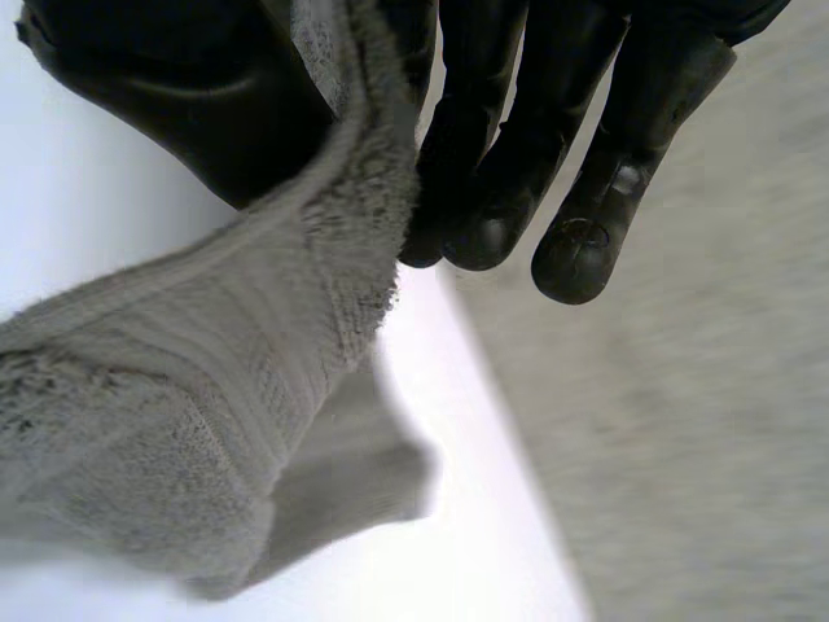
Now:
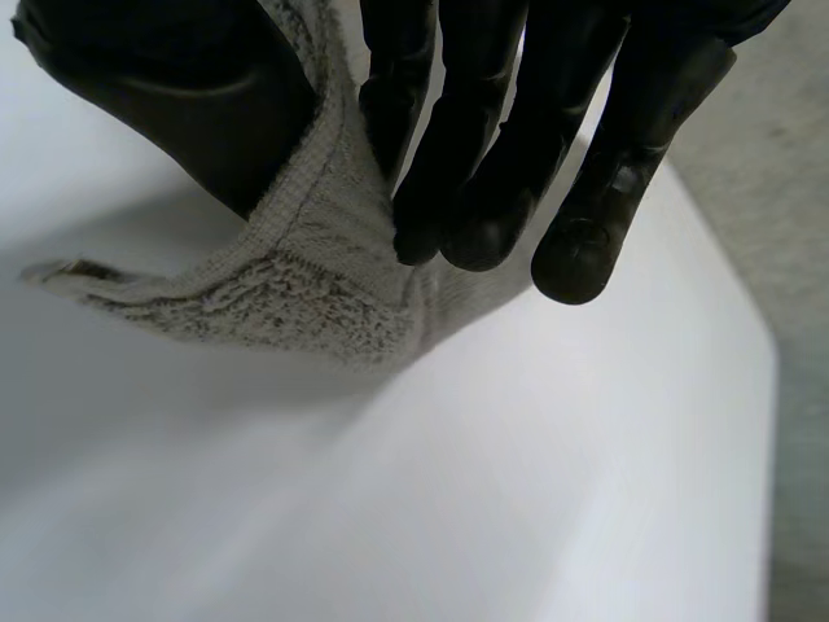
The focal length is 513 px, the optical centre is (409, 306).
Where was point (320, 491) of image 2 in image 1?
out of view
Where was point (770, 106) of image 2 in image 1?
[603, 402]
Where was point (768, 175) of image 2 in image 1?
[601, 465]
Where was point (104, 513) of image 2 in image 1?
out of view
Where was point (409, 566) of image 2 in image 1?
out of view
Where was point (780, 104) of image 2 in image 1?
[612, 402]
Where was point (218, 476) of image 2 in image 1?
out of view
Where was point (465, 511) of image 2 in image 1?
out of view
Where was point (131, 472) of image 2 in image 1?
out of view
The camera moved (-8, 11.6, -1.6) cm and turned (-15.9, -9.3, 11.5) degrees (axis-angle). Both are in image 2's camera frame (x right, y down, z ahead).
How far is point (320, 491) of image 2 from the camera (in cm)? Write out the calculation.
In image 1: out of view, so can't triangulate
Estimated depth ≈ 17.4 cm
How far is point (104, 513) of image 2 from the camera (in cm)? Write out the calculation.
In image 1: out of view, so can't triangulate
Estimated depth ≈ 13.7 cm
